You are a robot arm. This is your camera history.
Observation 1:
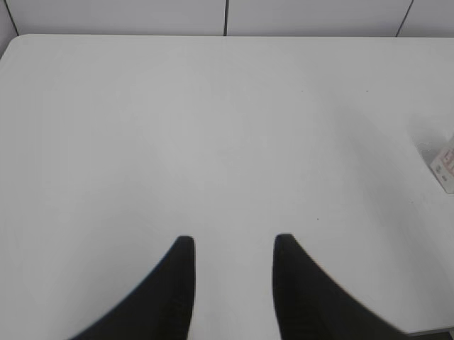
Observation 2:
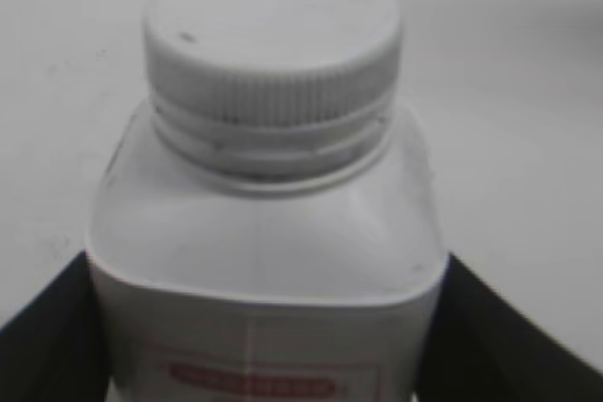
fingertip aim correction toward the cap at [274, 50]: right: 0.1 cm, up: 4.9 cm
